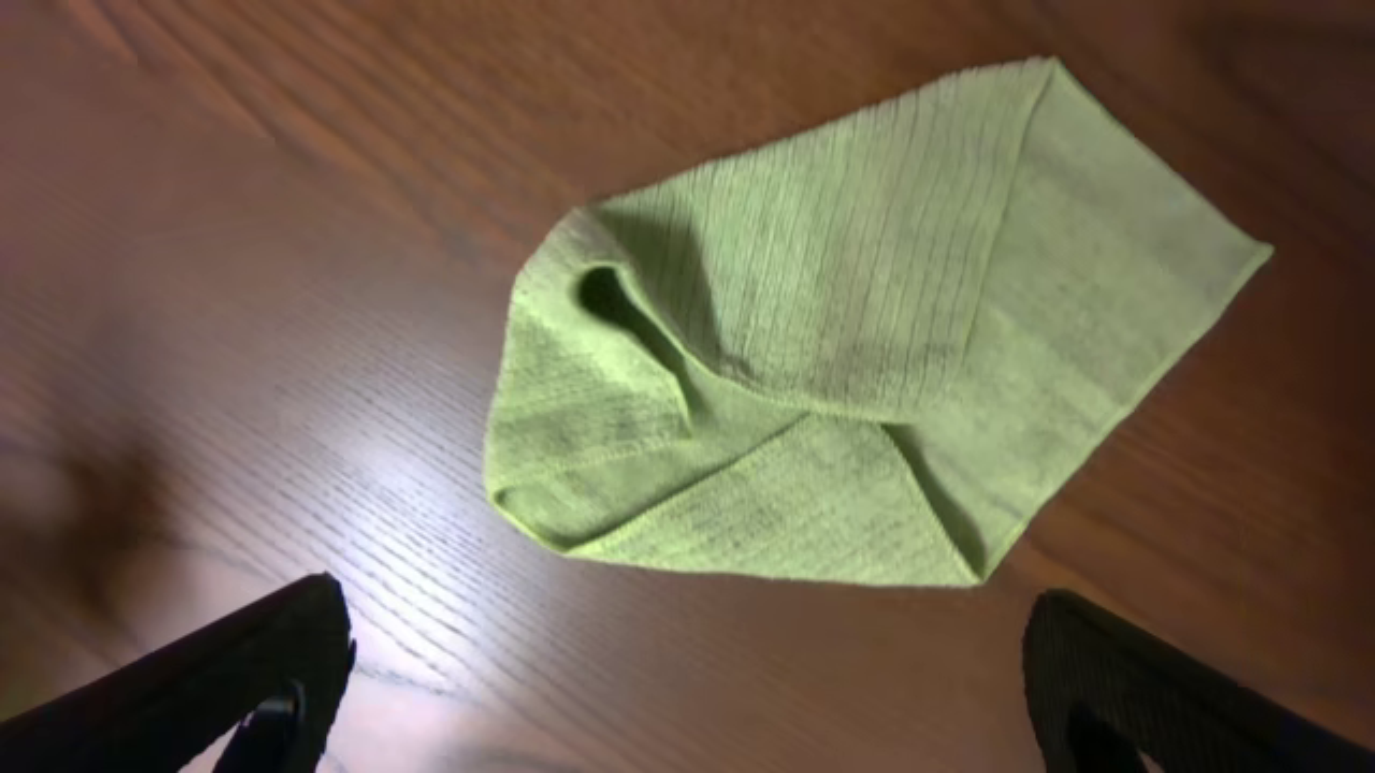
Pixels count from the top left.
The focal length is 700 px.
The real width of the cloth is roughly 0.289 m.
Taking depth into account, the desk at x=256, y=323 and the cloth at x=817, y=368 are 0.256 m apart.
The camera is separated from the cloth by 0.310 m.
